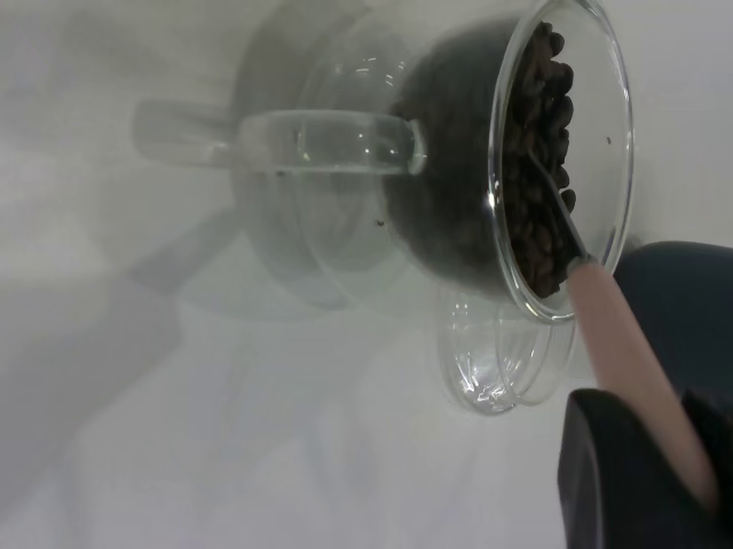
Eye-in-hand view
nearer the camera, pixel (x=384, y=41) or pixel (x=115, y=204):
pixel (x=115, y=204)
d(pixel (x=384, y=41), pixel (x=155, y=276)):
13 cm
distance between pixel (x=171, y=126) and pixel (x=655, y=94):
39 cm
camera-nearest of pixel (x=655, y=94) and pixel (x=525, y=98):
pixel (x=525, y=98)
pixel (x=648, y=262) to pixel (x=171, y=126) depth separation:
22 cm
pixel (x=155, y=276) camera depth:
20 cm
3D dist pixel (x=648, y=262) to pixel (x=115, y=204):
33 cm
